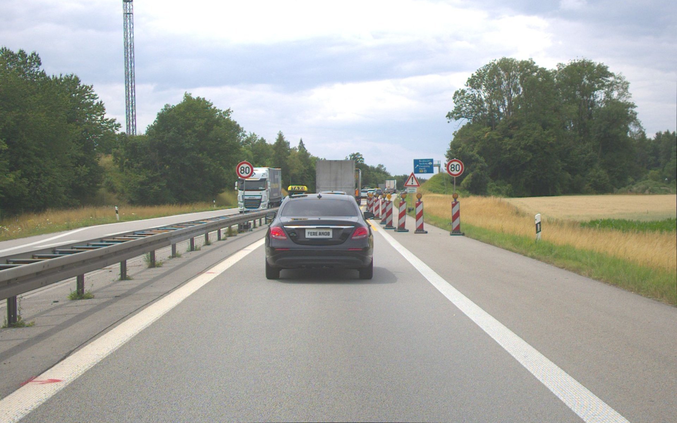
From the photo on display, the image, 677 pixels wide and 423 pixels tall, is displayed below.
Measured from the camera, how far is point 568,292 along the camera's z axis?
1788 centimetres

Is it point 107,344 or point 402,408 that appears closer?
point 402,408

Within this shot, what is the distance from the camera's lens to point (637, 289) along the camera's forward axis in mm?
18567

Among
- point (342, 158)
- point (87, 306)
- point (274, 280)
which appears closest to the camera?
point (87, 306)

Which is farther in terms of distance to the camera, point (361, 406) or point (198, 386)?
point (198, 386)

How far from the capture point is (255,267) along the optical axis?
2319cm

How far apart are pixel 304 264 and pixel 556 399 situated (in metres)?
10.5

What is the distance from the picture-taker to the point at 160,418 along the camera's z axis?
7913 mm

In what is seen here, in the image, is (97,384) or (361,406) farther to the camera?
(97,384)

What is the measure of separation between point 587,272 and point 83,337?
39.9 feet

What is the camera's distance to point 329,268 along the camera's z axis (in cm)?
1994

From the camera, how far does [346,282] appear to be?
63.9 feet

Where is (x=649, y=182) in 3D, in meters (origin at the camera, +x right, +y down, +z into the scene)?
(4.49, -0.35, 17.33)

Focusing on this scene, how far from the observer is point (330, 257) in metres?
18.7

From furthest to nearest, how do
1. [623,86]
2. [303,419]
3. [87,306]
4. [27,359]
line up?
[623,86]
[87,306]
[27,359]
[303,419]

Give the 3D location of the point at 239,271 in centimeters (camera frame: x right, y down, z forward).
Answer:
(-176, 116, 2199)

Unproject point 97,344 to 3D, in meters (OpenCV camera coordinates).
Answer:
(-2.29, 1.31, 11.59)

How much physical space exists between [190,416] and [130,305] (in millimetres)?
7779

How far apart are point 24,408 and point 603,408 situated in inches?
156

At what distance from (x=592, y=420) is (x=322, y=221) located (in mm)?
11296

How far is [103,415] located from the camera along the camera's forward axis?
800cm

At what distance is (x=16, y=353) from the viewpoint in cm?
1129

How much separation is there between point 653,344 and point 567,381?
265cm
